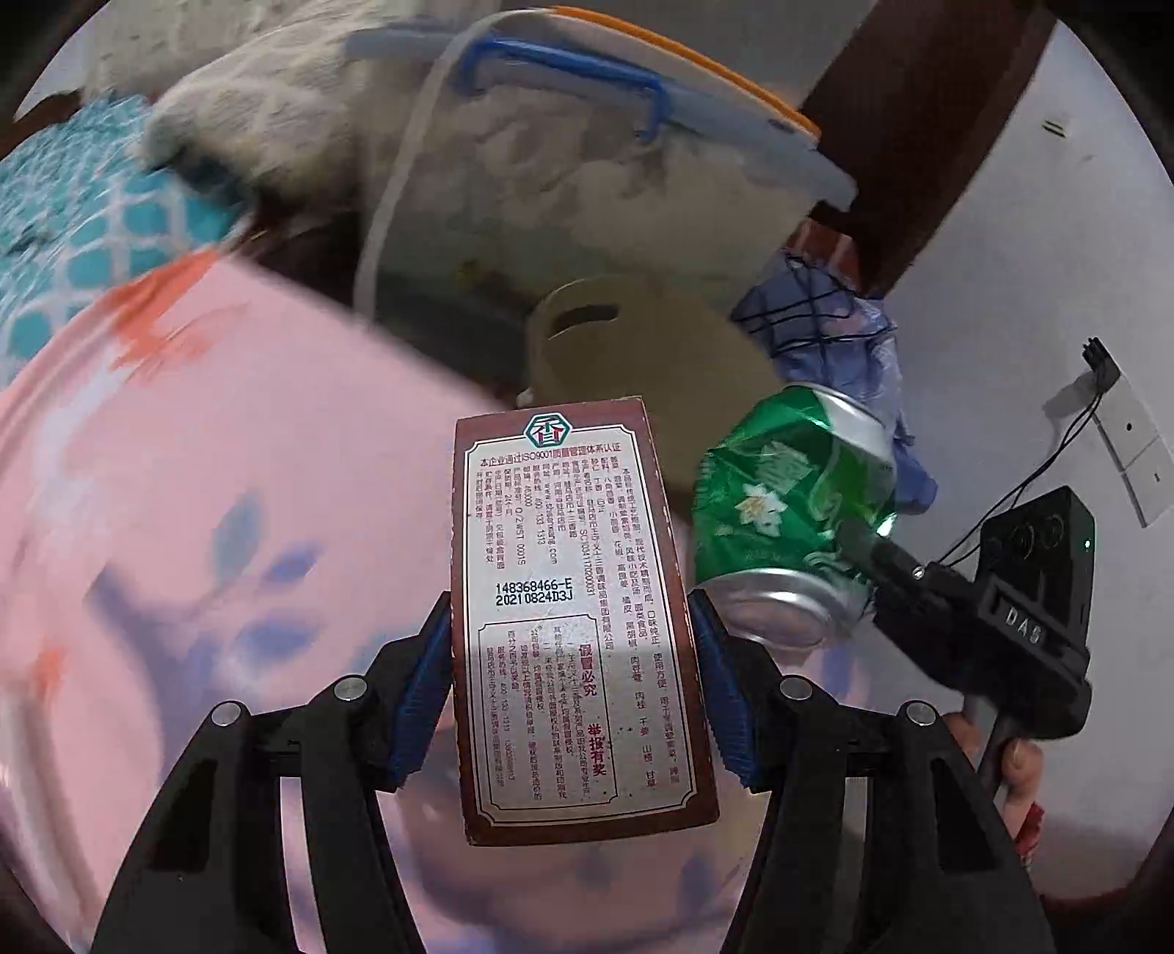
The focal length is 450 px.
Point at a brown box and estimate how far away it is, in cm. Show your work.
Location: (579, 624)
Edges: (453, 637), (686, 611)
Span in the image = sqrt((686 - 453)**2 + (637 - 611)**2) = 234 px
True span ~ 5.6 cm
Distance from the camera = focal length * true span / span in the image = 450 * 5.6 / 234 = 10.8 cm
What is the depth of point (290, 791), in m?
0.11
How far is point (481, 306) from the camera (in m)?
0.43
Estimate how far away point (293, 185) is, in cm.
30.6
